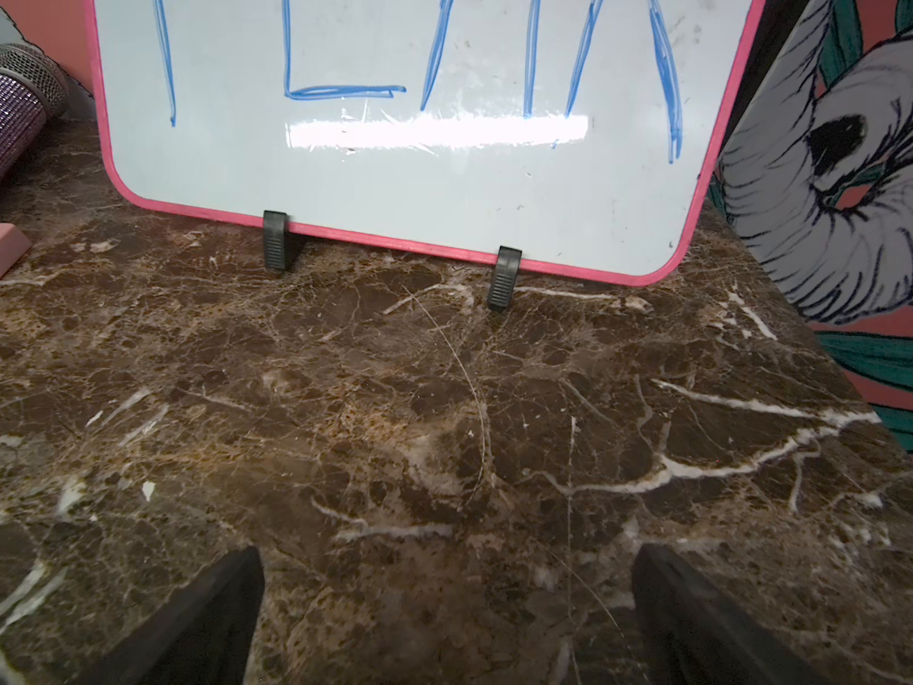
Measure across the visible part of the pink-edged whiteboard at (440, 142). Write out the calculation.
Real size ≈ 34.6 cm
Endpoints: (101, 142), (720, 142)
Size in pixels = 720 − 101 = 619 px
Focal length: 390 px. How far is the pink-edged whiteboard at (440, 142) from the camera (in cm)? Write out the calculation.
Distance from the camera = focal length × real size ÷ size in pixels = 390 × 34.6 ÷ 619 = 21.8 cm
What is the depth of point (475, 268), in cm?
25.0
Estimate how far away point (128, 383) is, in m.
0.190
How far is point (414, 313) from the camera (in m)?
0.226
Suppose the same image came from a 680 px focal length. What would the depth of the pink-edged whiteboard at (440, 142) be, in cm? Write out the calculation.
Distance from the camera = focal length × real size ÷ size in pixels = 680 × 34.6 ÷ 619 = 38.0 cm
